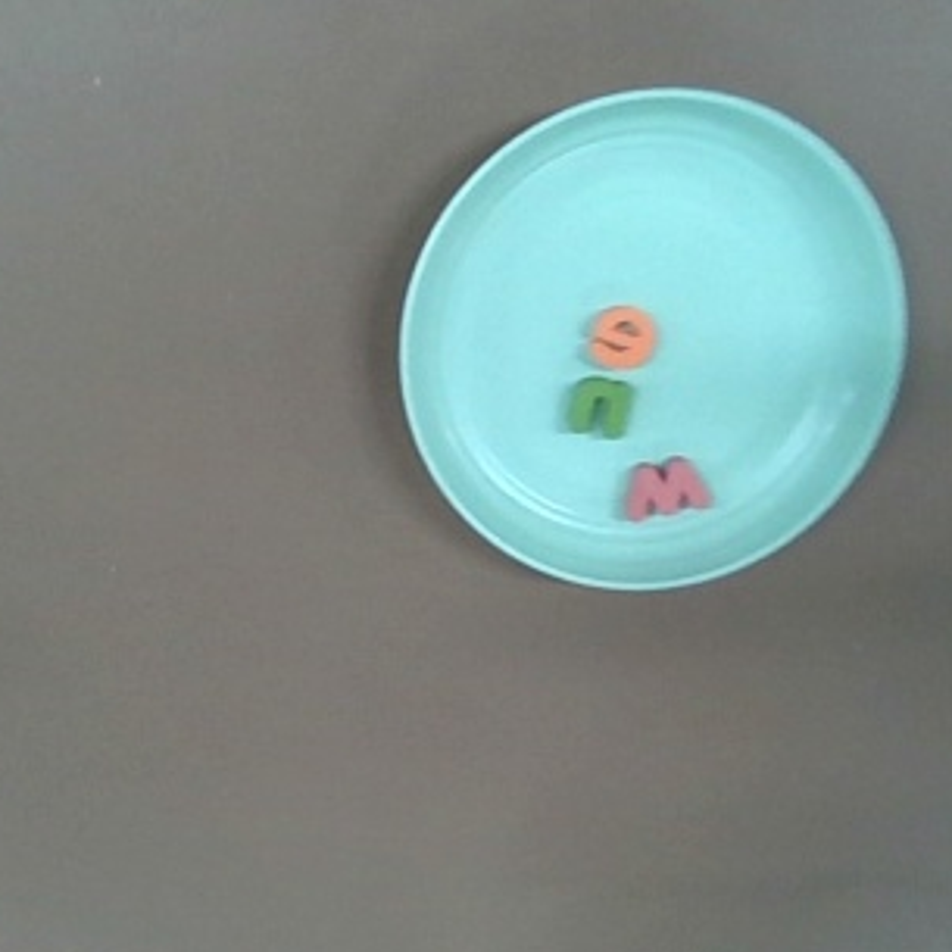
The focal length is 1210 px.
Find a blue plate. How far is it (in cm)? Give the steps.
Pixel: (685, 204)
Endpoints: (401, 340), (903, 340)
Apparent size = 903 − 401 = 502 px
Actual size ≈ 19.8 cm
Distance from the camera = focal length × actual size / apparent size = 1210 × 19.8 / 502 = 47.7 cm
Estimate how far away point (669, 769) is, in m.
0.564
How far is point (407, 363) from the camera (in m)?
0.475
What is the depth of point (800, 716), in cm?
55.4
